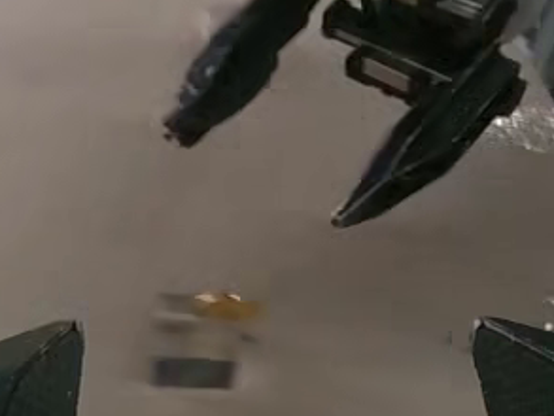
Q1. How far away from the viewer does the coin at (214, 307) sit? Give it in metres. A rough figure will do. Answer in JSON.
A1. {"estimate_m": 0.25}

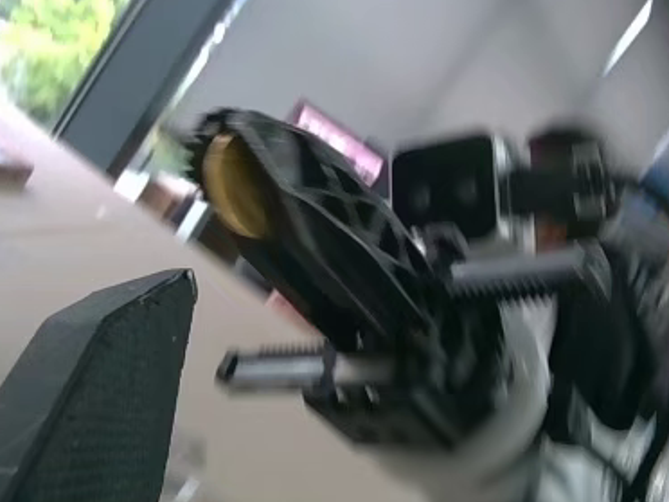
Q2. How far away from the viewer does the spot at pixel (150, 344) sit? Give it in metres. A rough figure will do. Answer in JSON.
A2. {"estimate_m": 0.09}

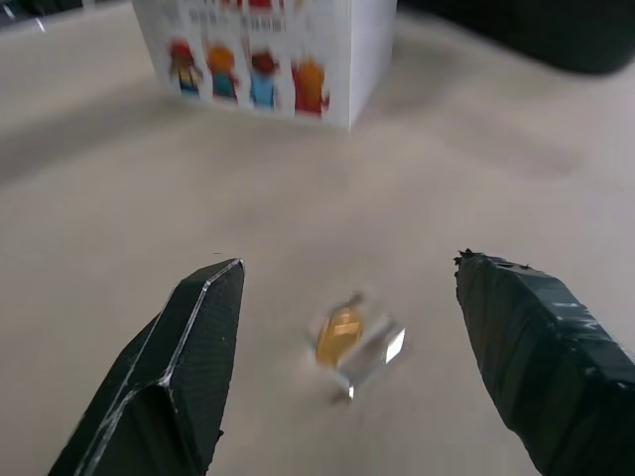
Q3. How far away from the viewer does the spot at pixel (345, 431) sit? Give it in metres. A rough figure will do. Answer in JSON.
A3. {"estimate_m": 0.12}

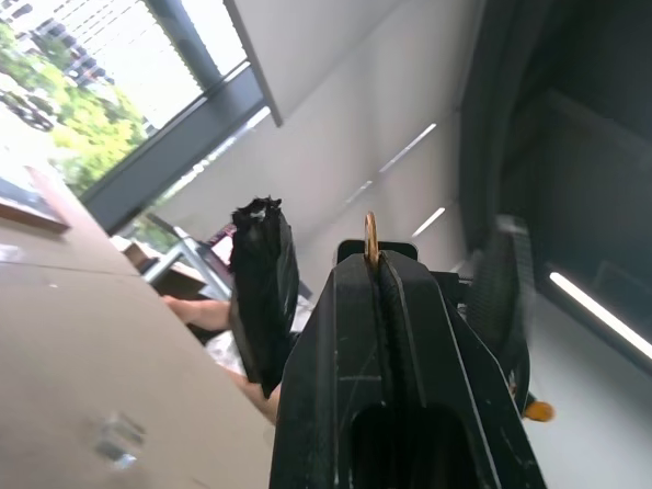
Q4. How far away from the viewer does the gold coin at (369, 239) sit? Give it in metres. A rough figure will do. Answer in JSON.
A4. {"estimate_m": 0.10}

